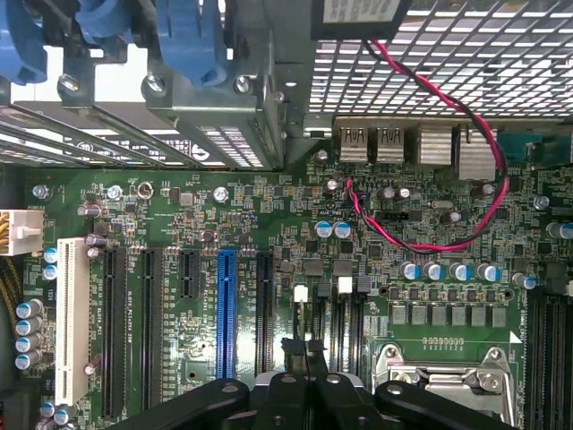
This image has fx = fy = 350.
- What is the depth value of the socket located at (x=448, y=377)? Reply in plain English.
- Approximately 0.182 m.
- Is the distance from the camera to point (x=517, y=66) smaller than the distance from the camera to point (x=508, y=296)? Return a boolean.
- true
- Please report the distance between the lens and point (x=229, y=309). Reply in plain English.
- 0.184 m or so.
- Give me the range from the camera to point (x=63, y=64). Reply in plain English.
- That's 0.081 m.
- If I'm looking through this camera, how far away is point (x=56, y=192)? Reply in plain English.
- Estimated at 0.193 m.
